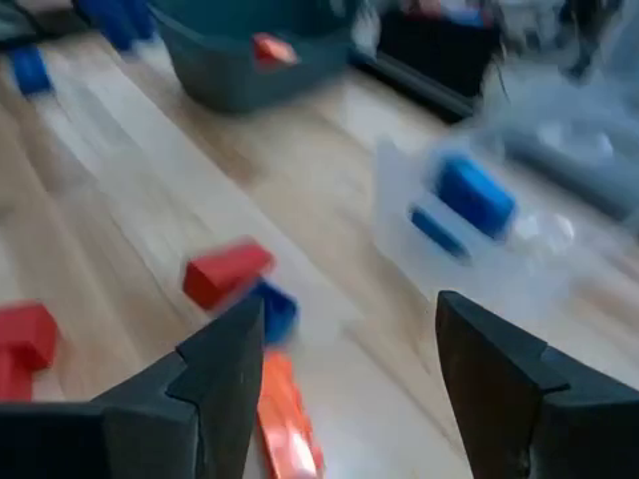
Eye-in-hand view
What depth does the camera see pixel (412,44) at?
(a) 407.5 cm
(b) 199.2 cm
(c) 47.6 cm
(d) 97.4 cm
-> b
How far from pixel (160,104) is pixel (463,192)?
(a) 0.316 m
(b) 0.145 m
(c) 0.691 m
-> a
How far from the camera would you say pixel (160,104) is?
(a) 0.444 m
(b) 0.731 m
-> a
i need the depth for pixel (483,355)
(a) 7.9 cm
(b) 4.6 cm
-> a
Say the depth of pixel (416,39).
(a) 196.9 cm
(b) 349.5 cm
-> a
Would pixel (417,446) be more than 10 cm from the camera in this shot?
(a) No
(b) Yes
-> b
